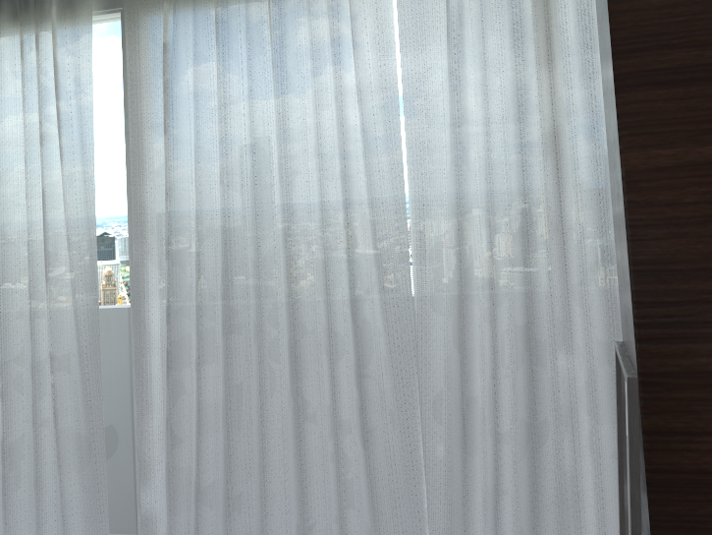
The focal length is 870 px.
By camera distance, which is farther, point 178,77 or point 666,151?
point 178,77

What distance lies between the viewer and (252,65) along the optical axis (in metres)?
3.26

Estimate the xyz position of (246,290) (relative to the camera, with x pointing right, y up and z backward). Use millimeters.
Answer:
(-416, -86, -3317)

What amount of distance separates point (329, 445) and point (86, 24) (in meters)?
1.97

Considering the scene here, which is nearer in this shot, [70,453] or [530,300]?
[530,300]

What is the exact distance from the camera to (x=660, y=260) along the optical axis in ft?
4.35

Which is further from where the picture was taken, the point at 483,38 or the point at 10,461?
the point at 10,461

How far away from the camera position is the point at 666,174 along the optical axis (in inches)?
51.9

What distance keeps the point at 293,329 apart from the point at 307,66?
992 millimetres

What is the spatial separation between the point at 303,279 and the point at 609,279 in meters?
1.08

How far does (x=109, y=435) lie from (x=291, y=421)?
34.0 inches

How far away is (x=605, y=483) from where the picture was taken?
3018 mm

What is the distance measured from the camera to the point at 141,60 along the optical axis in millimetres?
3378

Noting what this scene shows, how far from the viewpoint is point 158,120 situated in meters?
3.39

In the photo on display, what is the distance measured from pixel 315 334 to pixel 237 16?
49.8 inches

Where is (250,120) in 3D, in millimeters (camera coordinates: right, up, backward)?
(-400, 558, -3258)

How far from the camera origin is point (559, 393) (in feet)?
9.96

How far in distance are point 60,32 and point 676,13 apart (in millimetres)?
2871

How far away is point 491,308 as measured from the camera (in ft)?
10.0

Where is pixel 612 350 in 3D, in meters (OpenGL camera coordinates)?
(0.85, -0.27, -2.93)

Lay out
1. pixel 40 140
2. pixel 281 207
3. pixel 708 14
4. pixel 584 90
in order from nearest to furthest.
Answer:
pixel 708 14 → pixel 584 90 → pixel 281 207 → pixel 40 140

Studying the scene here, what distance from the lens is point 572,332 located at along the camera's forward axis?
9.81 ft

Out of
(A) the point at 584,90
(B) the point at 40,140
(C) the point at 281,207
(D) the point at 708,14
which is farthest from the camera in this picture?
(B) the point at 40,140
